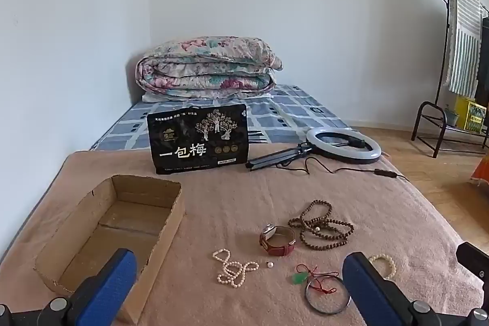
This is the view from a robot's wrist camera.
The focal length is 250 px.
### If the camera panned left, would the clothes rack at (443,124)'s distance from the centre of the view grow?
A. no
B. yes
B.

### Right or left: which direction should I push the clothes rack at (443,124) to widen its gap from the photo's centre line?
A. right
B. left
A.

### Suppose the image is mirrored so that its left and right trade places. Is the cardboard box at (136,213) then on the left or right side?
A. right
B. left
A.

